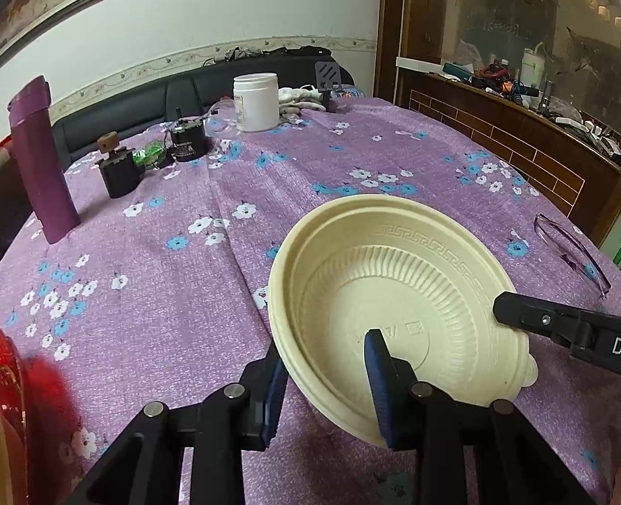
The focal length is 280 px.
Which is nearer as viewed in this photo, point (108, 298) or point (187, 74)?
point (108, 298)

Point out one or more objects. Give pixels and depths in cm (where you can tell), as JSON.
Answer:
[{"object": "cream plastic bowl", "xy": [401, 286], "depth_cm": 17.6}, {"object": "purple bottle", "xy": [39, 161]}, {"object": "white jar", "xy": [256, 101], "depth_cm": 44.1}, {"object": "wooden counter", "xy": [530, 143], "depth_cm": 67.7}, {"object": "purple flowered tablecloth", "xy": [159, 250], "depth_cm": 23.9}]

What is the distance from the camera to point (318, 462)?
0.114m

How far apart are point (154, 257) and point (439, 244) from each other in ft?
0.801

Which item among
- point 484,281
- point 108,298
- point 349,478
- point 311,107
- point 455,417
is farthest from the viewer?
point 311,107

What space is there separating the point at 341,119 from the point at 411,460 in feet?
1.814

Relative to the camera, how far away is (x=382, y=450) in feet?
0.386

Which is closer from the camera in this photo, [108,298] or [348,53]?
[108,298]

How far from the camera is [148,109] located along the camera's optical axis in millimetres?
1123

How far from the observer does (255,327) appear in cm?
17.8

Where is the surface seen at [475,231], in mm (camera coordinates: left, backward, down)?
(-177, -257, -24)

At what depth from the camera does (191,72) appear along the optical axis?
1.177 meters

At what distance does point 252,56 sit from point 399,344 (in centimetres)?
171.1

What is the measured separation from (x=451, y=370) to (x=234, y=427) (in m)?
0.134

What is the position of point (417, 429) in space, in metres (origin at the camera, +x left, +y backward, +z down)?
(-0.030, -0.063, 0.051)

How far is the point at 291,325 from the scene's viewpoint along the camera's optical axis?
109mm

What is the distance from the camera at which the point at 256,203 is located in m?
0.293

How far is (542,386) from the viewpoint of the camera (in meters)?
0.126
